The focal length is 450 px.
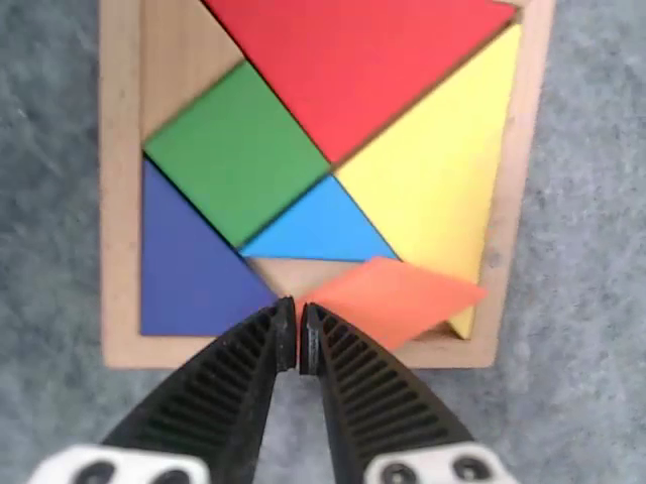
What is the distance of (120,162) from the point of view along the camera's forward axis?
0.117 metres

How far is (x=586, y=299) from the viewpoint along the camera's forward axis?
0.165 meters

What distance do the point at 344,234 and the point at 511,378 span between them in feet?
0.284

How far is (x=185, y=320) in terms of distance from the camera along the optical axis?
12.9cm

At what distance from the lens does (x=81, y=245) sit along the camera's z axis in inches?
5.05

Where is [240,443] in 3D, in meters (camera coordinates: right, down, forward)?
(-0.017, 0.037, 0.085)

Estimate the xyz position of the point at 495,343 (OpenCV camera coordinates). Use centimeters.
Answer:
(5.4, 3.4, 15.2)

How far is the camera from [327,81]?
12.2cm

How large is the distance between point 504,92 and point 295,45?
0.204 ft

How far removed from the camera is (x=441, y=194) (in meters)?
0.136

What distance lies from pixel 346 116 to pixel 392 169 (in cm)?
2.0

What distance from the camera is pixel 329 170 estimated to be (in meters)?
0.127

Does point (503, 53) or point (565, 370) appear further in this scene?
point (565, 370)

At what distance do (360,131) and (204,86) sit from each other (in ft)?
0.140

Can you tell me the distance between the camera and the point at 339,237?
0.433ft

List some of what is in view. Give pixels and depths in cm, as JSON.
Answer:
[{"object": "square wooden tray", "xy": [119, 202], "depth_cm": 11.9}, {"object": "green square", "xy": [237, 151], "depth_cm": 12.1}, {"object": "small blue triangle", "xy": [318, 227], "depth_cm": 13.0}, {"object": "red triangle", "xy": [353, 61], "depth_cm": 12.2}, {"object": "yellow triangle", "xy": [454, 171], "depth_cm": 13.6}, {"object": "dark blue triangle", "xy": [187, 266], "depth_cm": 12.6}]

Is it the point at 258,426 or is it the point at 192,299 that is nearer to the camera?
the point at 258,426

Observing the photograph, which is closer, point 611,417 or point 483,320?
point 483,320
